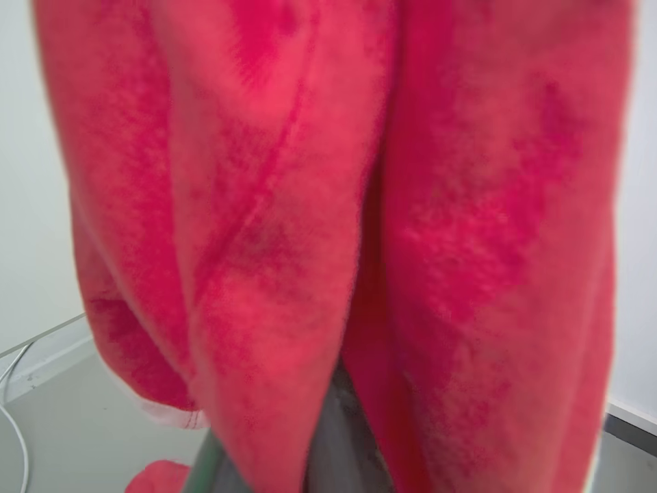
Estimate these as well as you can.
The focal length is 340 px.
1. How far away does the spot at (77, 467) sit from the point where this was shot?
Roughly 18.3 inches
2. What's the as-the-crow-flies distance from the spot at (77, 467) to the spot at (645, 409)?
Roughly 37.2 inches
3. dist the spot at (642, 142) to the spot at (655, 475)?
Roughly 19.8 inches
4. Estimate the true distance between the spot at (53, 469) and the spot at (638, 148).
Roughly 38.4 inches
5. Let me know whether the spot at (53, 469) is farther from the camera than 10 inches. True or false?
True
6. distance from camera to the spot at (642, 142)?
Roughly 18.2 inches
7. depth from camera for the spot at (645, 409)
Roughly 22.1 inches
